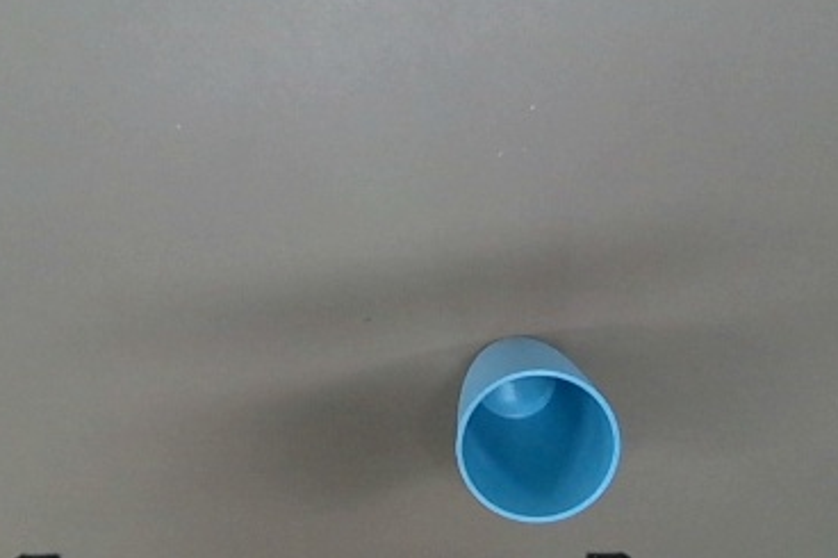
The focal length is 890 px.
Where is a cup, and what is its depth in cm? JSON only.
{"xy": [540, 436], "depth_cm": 50.6}
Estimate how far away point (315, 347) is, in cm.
52.3
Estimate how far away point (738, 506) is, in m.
0.53
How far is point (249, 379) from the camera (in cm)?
52.8
